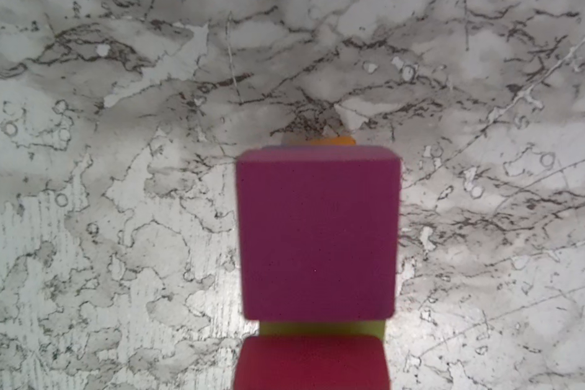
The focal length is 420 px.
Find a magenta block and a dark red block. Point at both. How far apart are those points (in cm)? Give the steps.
Magenta block: at (317, 195), depth ≈ 7.5 cm
Dark red block: at (309, 384), depth ≈ 7.8 cm
Offset in the image plane ≈ 3.3 cm
Depth offset = 7.8 − 7.5 = 0.3 cm
Total distance = √(offset in the image plane² + depth offset²) = √(3.3² + 0.3²) = 3.3 cm
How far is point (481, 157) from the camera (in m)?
0.164
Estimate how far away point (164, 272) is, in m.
0.177
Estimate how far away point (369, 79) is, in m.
0.156
